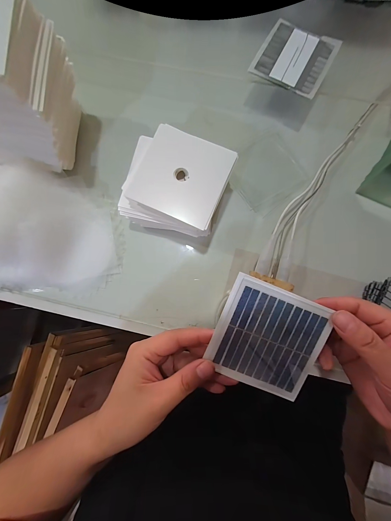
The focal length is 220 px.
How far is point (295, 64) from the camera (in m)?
0.28
